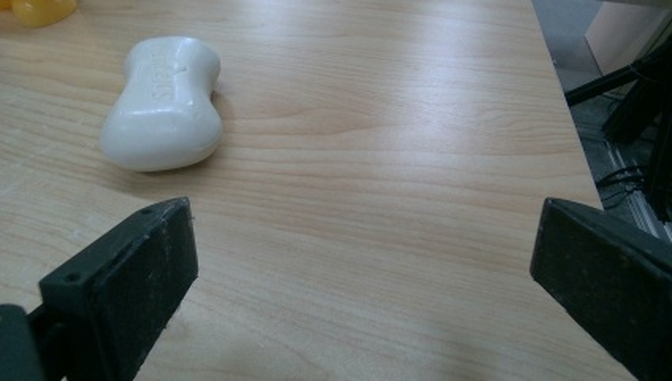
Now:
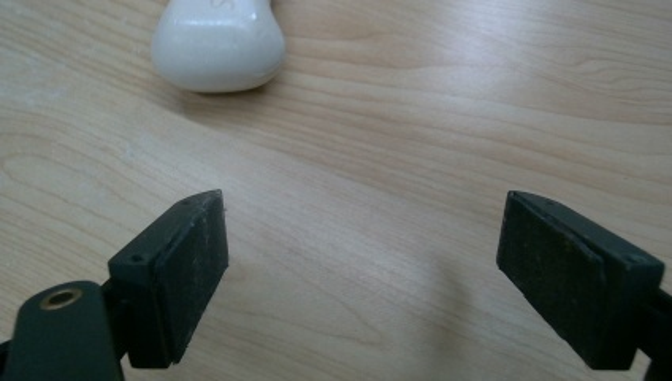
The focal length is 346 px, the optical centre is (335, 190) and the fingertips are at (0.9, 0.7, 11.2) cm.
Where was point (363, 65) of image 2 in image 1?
[296, 135]
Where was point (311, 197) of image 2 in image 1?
[253, 251]
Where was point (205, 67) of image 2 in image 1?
[148, 147]
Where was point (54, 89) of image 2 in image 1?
[7, 186]
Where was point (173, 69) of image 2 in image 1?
[119, 152]
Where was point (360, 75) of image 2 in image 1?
[293, 143]
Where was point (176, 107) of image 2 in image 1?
[125, 187]
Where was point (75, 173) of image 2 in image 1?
[19, 258]
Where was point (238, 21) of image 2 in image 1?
[176, 107]
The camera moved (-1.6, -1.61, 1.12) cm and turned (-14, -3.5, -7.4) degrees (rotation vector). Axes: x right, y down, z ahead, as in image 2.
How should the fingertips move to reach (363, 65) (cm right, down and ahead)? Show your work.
In image 1: (296, 135)
Lens distortion: small
With the camera's turn undone = (296, 135) rotated by (14, 3.5, 7.4) degrees = (329, 40)
Disparity in x = 329 − 363 = -34 px
Pixels from centre = 329 − 335 = -6 px
Depth = (focal length × move right − pixels from centre × move ahead) / disparity = (346 × (-1.6) − (-6) × 1.12) / (-34) = (-553.6 − (-6.72)) / (-34) = -546.88 / (-34) = 16.1 cm
Right of the camera = (x − centre x) × depth / focal length = (363 − 335) × 16.1 / 346 = 1.3 cm
Down from the camera = (y − centre y) × depth / focal length = (65 − 190) × 16.1 / 346 = -5.8 cm
Offset = (right, down, depth) − fingertips = (1.3, -5.8, 16.1) − (0.9, 0.7, 11.2) = (0.4, -6.5, 4.9) cm
Between the fingers? no
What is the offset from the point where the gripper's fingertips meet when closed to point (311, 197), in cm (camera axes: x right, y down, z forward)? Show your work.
In image 1: (253, 251)
Lens distortion: small
With the camera's turn undone = (253, 251) rotated by (14, 3.5, 7.4) degrees = (274, 156)
Disparity in y = 156 − 197 = -41 px
Pixels from centre = 156 − 190 = -34 px
Depth = (focal length × move down − pixels from centre × move ahead) / disparity = (346 × (-1.61) − (-34) × 1.12) / (-41) = (-557.06 − (-38.08)) / (-41) = -518.98 / (-41) = 12.7 cm
Right of the camera = (x − centre x) × depth / focal length = (311 − 335) × 12.7 / 346 = -0.9 cm
Down from the camera = (y − centre y) × depth / focal length = (197 − 190) × 12.7 / 346 = 0.3 cm
Offset = (right, down, depth) − fingertips = (-0.9, 0.3, 12.7) − (0.9, 0.7, 11.2) = (-1.8, -0.4, 1.5) cm
Between the fingers? no
